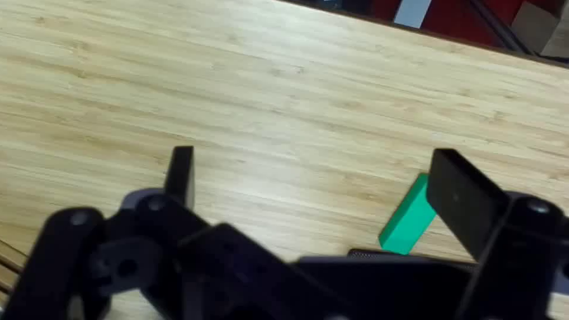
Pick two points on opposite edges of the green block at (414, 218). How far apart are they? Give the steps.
Physical span ≈ 3.3 cm
Edges: (398, 207), (427, 226)
Apparent span = sqrt((427 - 398)^2 + (226 - 207)^2) = 35 px
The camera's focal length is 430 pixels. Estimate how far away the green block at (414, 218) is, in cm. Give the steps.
Depth = focal length * physical span / apparent span = 430 * 3.3 / 35 = 40.5 cm
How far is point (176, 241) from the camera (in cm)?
9.9
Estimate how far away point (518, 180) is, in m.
0.426
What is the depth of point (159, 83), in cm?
38.6
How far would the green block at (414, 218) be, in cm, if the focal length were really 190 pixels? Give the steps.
Depth = focal length * physical span / apparent span = 190 * 3.3 / 35 = 17.9 cm
